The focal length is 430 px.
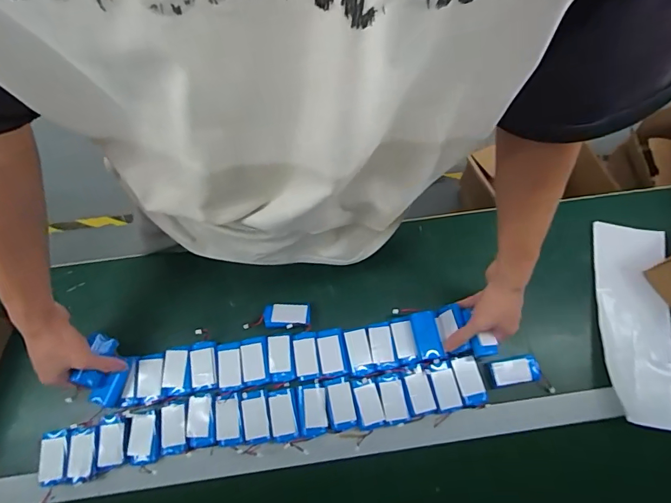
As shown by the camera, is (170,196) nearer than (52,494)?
Yes

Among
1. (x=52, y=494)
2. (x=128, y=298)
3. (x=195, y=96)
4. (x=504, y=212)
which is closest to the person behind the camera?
(x=195, y=96)

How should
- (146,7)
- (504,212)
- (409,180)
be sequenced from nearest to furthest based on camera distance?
(146,7) → (409,180) → (504,212)

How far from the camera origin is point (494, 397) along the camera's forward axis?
1.997ft

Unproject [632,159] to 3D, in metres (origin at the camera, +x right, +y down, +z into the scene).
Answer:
(0.794, -0.246, 1.143)

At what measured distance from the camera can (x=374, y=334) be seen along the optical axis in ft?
2.039

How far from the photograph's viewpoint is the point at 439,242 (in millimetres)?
682

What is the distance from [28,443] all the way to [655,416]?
0.846 metres

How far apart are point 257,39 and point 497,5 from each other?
0.139 m

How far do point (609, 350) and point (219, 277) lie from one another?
58.0cm

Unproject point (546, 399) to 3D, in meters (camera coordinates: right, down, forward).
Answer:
(0.293, 0.207, 0.596)

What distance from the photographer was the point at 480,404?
0.591m

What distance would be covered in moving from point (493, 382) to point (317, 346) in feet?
0.830

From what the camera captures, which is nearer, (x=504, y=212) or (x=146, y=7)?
(x=146, y=7)

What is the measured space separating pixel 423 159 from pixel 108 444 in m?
0.544

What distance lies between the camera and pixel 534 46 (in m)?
0.263

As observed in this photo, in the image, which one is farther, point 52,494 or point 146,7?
point 52,494

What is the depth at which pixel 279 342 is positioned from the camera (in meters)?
0.615

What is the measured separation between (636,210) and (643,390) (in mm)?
296

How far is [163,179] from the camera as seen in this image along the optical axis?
0.406 metres

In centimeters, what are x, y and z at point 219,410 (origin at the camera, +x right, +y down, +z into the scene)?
(-15.7, 21.7, 58.4)

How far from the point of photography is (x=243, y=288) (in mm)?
660

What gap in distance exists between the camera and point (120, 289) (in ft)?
2.192
